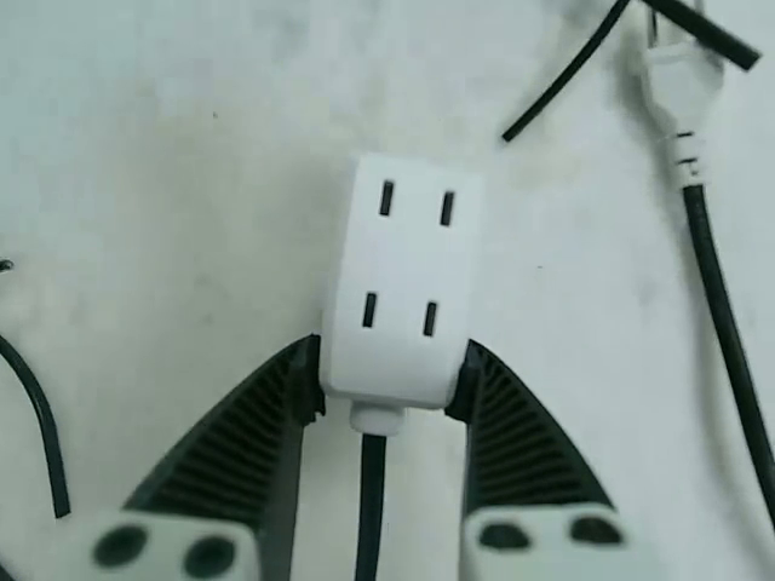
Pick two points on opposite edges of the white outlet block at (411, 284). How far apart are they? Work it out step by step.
Physical span ~ 3.0 cm
Edges: (332, 275), (470, 291)
Span in pixels = sqrt((470 - 332)**2 + (291 - 275)**2) = 139 px
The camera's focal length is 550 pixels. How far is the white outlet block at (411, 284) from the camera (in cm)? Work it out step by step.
Depth = focal length * physical span / span in pixels = 550 * 3.0 / 139 = 11.9 cm
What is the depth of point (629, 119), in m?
0.158
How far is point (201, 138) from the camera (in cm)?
19.3
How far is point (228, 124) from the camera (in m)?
0.191
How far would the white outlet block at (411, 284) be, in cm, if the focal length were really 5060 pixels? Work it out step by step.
Depth = focal length * physical span / span in pixels = 5060 * 3.0 / 139 = 109.2 cm
